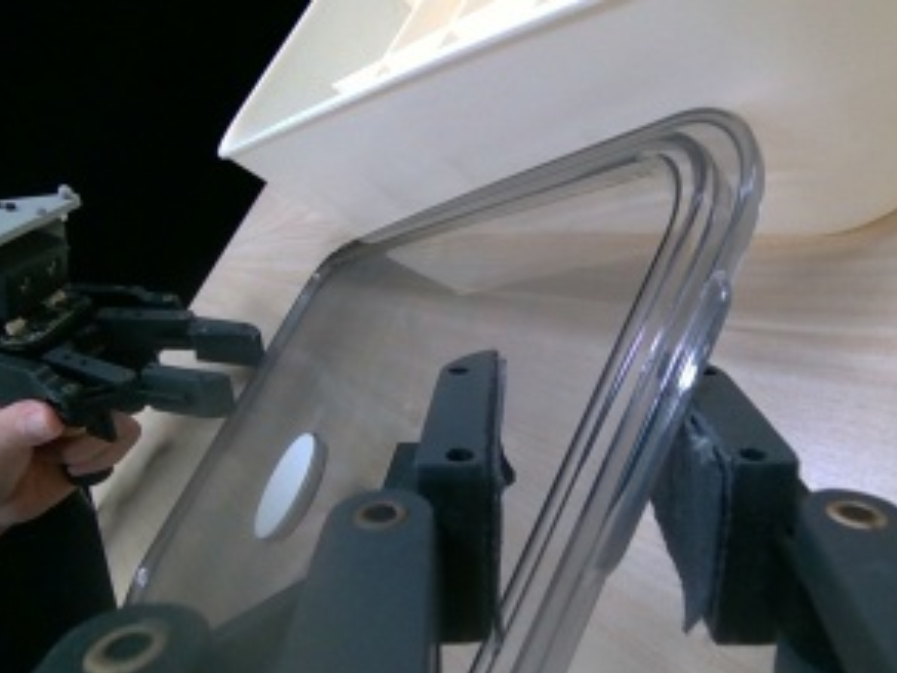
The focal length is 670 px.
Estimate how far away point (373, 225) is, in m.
0.300
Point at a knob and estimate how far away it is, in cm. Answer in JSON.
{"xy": [287, 487], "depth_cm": 26.4}
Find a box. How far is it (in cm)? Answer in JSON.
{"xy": [637, 93], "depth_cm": 12.5}
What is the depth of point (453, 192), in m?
0.218
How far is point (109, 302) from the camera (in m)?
0.357
